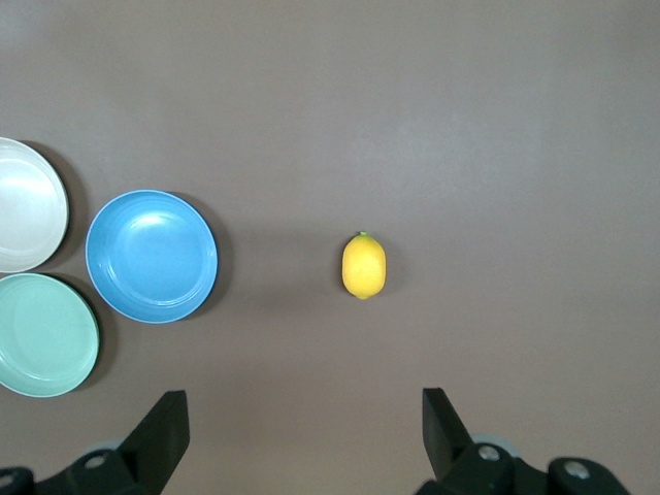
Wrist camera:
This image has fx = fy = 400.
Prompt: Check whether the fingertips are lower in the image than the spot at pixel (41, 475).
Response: No.

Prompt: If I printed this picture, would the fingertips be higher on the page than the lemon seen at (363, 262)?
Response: No.

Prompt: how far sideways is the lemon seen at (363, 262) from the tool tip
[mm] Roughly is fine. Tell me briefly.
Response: I'd say 55mm right.

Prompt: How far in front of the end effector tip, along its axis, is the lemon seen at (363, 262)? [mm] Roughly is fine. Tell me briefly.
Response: Looks like 362mm.

